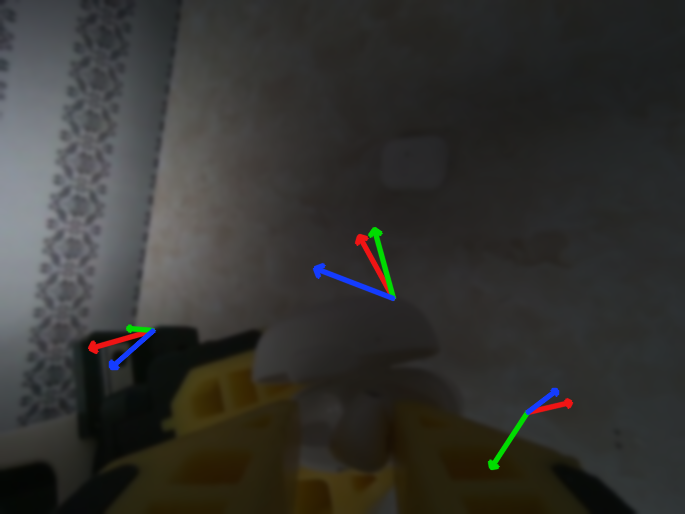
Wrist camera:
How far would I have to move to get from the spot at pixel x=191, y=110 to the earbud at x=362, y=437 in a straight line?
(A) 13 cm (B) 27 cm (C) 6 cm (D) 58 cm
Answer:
D
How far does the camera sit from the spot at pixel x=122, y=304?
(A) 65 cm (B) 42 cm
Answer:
A
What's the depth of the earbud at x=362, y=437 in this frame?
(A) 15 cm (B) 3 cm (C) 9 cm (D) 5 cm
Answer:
C
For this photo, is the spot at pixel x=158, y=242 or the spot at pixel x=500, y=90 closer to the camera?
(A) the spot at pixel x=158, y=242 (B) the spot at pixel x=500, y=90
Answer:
B
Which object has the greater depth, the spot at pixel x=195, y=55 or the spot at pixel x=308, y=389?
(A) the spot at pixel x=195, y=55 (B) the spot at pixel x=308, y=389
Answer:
A
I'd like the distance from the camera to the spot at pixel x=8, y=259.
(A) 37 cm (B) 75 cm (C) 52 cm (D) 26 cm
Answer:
C
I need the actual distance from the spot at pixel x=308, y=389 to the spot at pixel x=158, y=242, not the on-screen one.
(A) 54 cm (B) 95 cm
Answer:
A
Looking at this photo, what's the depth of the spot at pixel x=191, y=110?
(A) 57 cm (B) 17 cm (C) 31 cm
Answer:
A
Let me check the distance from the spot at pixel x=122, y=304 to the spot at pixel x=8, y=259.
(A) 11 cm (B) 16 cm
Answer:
B
